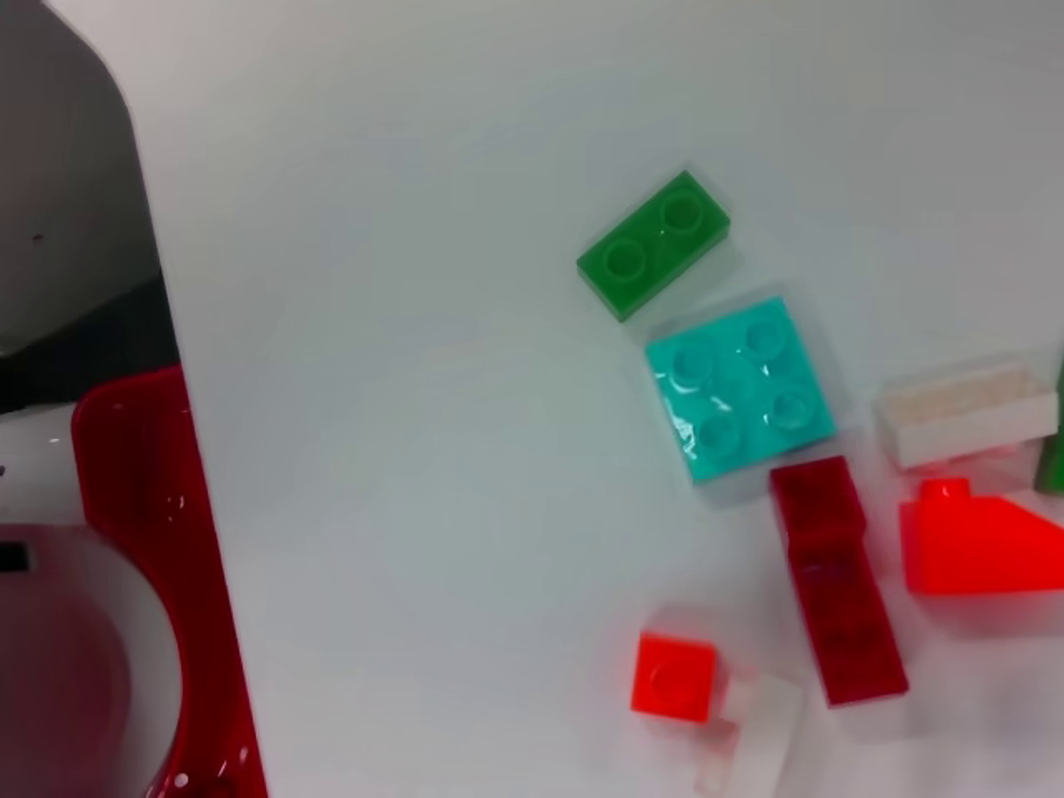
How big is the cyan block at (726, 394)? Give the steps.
Actual size ≈ 3.1 cm
Edges: (669, 415), (810, 364)
Apparent size = √((810 − 669)² + (415 − 364)²) = 150 px
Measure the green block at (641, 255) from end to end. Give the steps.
Actual size ≈ 3.2 cm
Edges: (597, 292), (712, 198)
Apparent size = √((712 − 597)² + (292 − 198)²) = 149 px
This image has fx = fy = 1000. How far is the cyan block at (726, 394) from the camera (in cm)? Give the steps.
Distance = focal length × actual size / apparent size = 1000 × 3.1 / 150 = 20.7 cm
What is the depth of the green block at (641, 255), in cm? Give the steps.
Distance = focal length × actual size / apparent size = 1000 × 3.2 / 149 = 21.5 cm
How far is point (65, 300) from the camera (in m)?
0.873
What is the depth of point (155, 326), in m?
0.945
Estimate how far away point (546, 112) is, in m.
0.233
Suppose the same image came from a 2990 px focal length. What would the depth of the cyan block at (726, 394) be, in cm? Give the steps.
Distance = focal length × actual size / apparent size = 2990 × 3.1 / 150 = 61.8 cm
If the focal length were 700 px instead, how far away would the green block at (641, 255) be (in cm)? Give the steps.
Distance = focal length × actual size / apparent size = 700 × 3.2 / 149 = 15.0 cm
